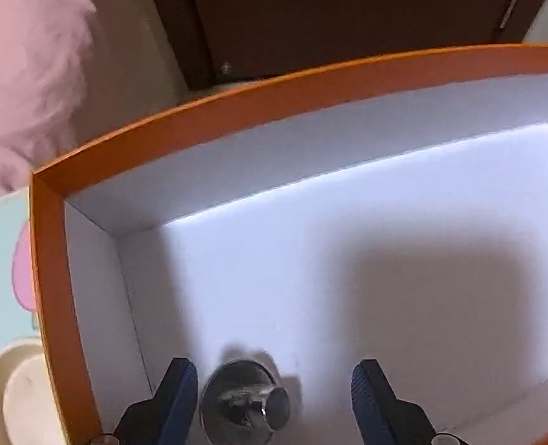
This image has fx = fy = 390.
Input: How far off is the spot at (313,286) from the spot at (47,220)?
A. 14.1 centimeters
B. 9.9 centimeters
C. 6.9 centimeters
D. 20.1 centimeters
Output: B
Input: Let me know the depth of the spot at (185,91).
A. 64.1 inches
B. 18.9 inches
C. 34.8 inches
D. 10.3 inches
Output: C
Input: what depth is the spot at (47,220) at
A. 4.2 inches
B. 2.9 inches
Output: A
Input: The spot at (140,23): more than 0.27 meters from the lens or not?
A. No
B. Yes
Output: B
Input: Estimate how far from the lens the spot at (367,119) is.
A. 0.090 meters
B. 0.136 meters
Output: B
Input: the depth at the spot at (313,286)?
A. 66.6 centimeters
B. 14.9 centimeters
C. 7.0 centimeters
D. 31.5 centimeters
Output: B
